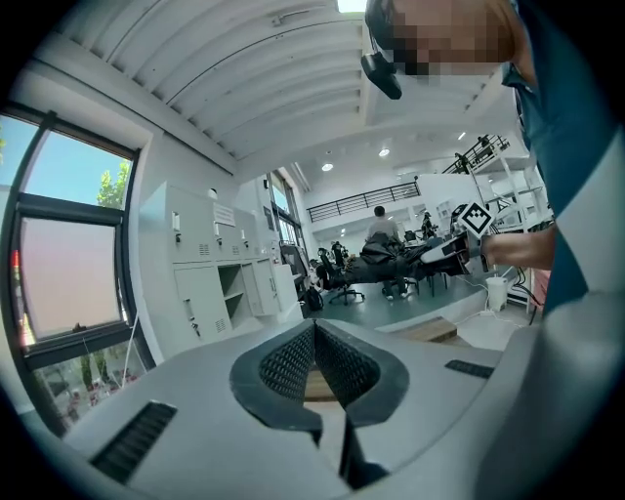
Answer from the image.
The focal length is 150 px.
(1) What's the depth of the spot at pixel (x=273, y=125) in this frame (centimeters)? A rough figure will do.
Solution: 150 centimeters
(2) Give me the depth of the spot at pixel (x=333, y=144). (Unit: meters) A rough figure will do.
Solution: 1.75 meters
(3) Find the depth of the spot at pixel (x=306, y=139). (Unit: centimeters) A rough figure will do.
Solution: 171 centimeters
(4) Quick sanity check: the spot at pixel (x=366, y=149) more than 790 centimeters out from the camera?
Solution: No
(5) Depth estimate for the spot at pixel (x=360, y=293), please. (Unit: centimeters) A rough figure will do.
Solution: 298 centimeters
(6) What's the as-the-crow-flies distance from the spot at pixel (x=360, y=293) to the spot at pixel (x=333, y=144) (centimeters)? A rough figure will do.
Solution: 279 centimeters
